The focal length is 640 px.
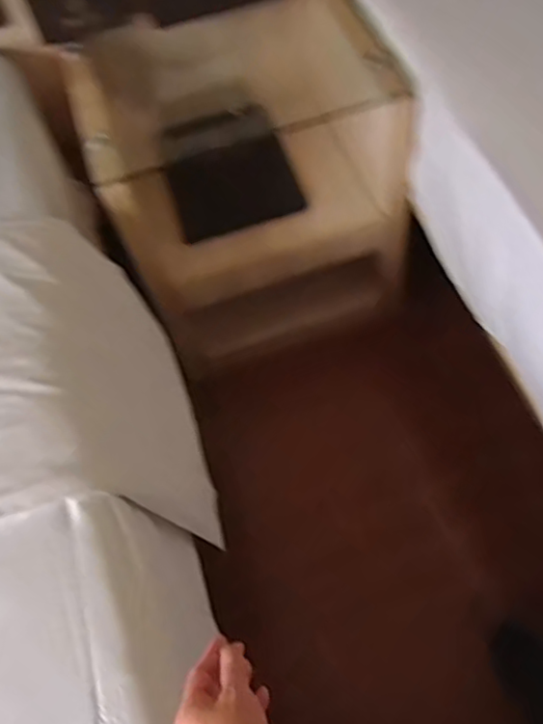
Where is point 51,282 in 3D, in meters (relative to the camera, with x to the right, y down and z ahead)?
(-0.280, -0.100, 0.859)

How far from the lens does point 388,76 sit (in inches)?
41.24

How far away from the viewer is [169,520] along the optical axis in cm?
82.6

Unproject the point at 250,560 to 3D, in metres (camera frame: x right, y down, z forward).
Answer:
(-0.034, 0.338, 1.085)

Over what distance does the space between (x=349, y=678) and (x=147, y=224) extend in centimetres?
86.5

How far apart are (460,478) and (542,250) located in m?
0.479

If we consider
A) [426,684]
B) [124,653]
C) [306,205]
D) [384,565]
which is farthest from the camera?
[306,205]

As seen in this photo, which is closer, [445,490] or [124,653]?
[124,653]

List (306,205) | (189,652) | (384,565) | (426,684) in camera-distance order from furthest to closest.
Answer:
(306,205)
(384,565)
(426,684)
(189,652)

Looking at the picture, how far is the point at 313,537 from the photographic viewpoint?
1117mm

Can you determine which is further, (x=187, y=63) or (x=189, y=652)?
(x=187, y=63)

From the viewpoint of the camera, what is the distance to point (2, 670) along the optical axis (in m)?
0.607

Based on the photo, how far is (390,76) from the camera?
1047mm

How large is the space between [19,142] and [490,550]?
3.410 feet

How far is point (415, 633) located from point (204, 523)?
1.381 ft

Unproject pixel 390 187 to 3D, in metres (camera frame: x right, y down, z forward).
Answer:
(0.221, -0.322, 1.189)

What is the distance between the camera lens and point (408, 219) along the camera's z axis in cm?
124.3

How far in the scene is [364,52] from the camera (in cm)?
107.0

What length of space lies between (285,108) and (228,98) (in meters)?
0.124

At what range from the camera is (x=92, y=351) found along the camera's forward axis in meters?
0.848

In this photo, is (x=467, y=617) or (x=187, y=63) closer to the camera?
(x=467, y=617)

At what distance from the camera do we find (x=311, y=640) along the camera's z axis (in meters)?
1.033

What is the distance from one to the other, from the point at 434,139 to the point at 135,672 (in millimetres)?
846
